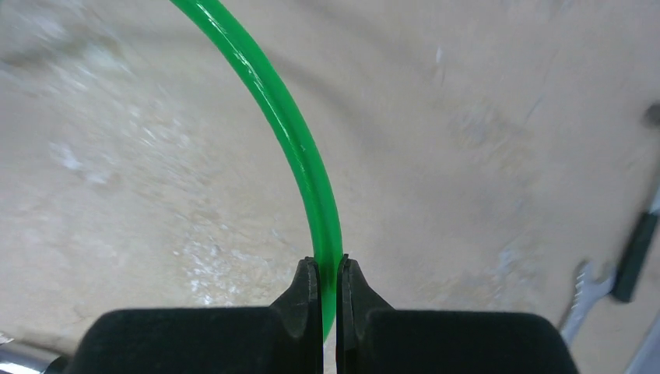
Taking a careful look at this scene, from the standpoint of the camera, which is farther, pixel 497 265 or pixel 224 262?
pixel 497 265

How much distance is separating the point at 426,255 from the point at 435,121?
10.6cm

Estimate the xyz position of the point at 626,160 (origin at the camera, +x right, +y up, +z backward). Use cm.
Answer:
(24.5, 2.6, -28.1)

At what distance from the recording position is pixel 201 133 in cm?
24.7

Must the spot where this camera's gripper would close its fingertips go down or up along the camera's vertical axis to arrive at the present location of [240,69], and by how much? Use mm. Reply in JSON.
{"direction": "up", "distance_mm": 78}

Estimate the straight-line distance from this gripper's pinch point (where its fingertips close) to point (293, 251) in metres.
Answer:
0.120

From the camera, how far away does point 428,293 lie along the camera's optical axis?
27.5 centimetres

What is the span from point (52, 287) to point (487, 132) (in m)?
0.351

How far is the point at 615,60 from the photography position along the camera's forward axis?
27.3cm

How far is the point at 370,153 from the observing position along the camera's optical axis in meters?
0.261

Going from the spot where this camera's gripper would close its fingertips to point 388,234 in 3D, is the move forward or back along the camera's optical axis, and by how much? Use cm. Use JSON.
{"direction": "forward", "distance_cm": 12.1}

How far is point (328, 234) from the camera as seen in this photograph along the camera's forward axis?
132 mm

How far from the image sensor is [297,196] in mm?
258

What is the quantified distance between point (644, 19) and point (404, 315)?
1.215ft

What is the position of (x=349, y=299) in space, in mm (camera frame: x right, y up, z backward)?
(4, -31, -96)

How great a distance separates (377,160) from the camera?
262mm

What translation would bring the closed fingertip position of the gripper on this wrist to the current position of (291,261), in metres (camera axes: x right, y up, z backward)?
(-0.032, -0.019, -0.116)

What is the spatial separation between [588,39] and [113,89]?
14.45 inches

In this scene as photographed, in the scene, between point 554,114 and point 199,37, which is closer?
point 199,37

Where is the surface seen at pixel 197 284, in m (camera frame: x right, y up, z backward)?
(-0.106, -0.072, -0.257)

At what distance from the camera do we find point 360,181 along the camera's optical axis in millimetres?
262

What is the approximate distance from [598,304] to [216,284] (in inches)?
12.67

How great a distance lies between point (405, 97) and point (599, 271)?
0.736 ft

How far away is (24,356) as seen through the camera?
243 mm

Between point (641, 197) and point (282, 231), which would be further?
point (641, 197)
